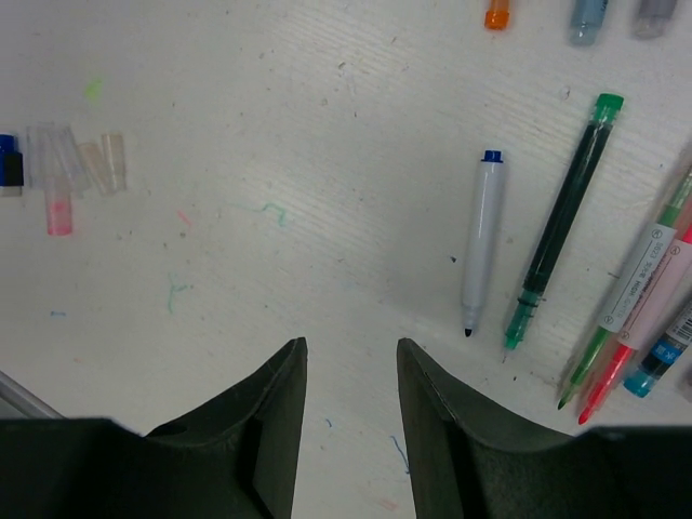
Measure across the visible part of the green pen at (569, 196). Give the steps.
Actual size ≈ 11.5 cm
Edges: (507, 348), (612, 94)
Apparent size = √((612 - 507)² + (348 - 94)²) = 275 px
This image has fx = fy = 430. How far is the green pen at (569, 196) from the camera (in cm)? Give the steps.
Depth = focal length × actual size / apparent size = 430 × 11.5 / 275 = 18.0 cm
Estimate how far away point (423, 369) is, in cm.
10.8
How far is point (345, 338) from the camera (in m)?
0.232
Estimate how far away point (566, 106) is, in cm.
17.6
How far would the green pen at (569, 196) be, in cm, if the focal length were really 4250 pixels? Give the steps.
Depth = focal length × actual size / apparent size = 4250 × 11.5 / 275 = 177.7 cm
